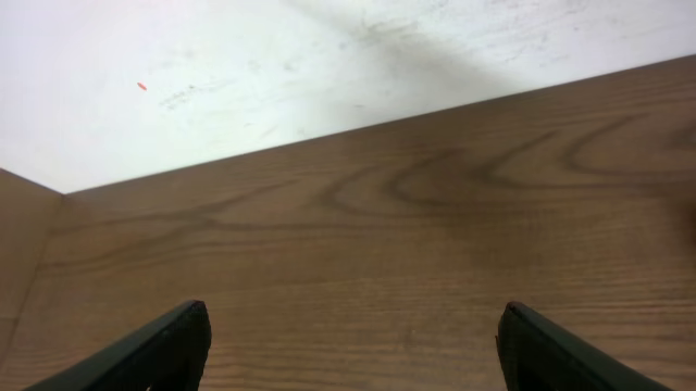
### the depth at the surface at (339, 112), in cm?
The depth is 46.9 cm.

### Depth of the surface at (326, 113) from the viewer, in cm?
The depth is 47.0 cm.

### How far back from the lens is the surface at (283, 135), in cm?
The camera is 50.8 cm from the surface at (283, 135).

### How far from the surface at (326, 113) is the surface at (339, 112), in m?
Approximately 0.017 m.

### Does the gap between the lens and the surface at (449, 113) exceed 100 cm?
No.

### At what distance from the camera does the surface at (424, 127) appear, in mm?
The depth is 468 mm.

